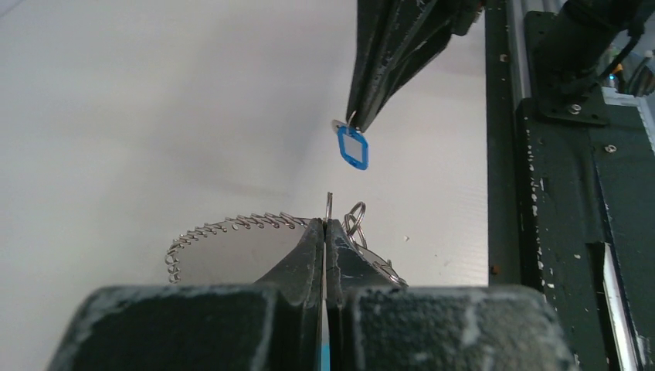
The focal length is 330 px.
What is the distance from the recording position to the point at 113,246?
297 mm

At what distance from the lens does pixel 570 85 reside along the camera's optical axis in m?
0.36

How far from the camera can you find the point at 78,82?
41.8 centimetres

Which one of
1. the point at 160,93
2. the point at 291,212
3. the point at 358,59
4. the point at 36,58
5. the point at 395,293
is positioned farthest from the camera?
the point at 36,58

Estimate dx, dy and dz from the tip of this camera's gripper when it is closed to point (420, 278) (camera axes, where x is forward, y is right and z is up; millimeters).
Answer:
(125, 76, -57)

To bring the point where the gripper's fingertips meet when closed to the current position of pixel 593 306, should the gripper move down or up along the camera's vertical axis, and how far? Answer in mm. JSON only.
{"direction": "down", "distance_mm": 74}

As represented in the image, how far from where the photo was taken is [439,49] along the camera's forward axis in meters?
0.20

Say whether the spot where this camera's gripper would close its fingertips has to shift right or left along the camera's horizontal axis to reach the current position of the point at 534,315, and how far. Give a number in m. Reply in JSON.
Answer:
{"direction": "right", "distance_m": 0.022}

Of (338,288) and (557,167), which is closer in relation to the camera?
(338,288)

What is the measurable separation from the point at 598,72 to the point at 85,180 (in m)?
0.58

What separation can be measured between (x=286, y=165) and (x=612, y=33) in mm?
347

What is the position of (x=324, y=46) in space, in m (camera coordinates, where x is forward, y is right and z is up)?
(0.439, -0.007, 0.187)

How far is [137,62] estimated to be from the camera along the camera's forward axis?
43.5 cm

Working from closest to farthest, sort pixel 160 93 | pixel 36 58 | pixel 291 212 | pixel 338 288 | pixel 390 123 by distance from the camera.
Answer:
pixel 338 288 → pixel 291 212 → pixel 390 123 → pixel 160 93 → pixel 36 58

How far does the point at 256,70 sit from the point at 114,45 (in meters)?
0.21

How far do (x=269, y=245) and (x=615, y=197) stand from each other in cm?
32.2

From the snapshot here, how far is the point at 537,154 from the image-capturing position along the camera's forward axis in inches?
13.13

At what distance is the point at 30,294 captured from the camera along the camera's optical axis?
276mm

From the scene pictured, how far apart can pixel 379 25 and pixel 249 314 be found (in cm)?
16.4

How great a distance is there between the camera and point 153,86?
408 mm

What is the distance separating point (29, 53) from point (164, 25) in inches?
7.08

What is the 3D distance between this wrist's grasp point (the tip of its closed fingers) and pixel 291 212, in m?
0.16

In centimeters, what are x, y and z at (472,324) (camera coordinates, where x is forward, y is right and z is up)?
(3.1, 1.3, -1.3)

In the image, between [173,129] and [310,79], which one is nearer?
[173,129]

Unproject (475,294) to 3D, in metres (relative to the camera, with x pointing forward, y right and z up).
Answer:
(0.033, 0.015, -0.011)

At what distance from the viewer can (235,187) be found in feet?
1.07
